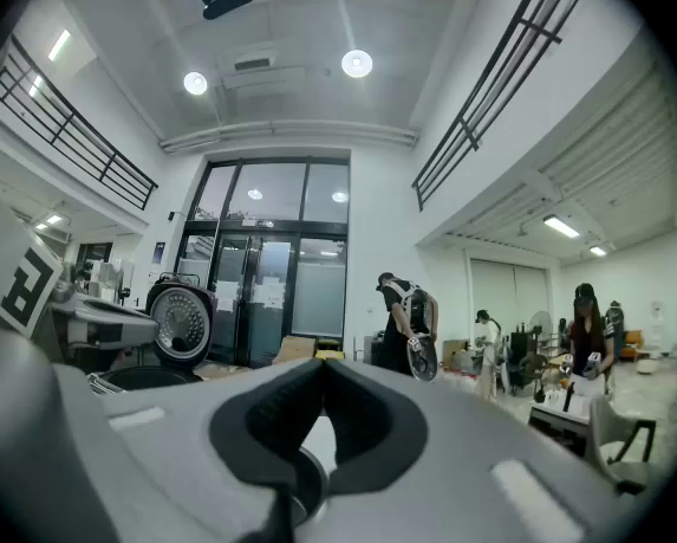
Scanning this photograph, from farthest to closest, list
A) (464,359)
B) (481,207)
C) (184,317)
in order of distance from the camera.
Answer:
(464,359) > (481,207) > (184,317)

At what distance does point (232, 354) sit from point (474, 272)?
4.760 meters

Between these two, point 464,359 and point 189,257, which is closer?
point 464,359

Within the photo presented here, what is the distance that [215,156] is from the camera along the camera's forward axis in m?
3.251

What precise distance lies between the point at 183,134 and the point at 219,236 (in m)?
2.948

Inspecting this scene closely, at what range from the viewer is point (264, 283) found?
2.979 metres

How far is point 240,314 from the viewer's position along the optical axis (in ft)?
9.231

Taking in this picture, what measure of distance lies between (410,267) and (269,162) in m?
3.695

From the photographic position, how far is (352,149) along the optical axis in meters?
3.399

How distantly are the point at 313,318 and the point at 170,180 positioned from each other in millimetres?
4553

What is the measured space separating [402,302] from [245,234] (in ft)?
9.775

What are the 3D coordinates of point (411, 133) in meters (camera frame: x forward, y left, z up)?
(3.071, -1.567, 2.880)

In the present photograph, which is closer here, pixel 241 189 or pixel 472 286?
pixel 472 286

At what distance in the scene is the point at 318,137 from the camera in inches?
131.72

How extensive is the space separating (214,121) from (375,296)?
4.990m

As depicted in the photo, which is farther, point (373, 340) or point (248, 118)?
point (248, 118)

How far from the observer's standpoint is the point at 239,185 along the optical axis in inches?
131.77

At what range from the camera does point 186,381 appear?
364mm

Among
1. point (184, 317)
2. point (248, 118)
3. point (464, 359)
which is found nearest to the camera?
point (184, 317)

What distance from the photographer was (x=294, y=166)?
3534mm

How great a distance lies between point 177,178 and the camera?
292.4cm

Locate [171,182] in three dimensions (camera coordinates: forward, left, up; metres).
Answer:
(2.885, 3.798, 2.072)

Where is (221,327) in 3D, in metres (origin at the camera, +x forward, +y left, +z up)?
(2.732, 2.075, -0.997)
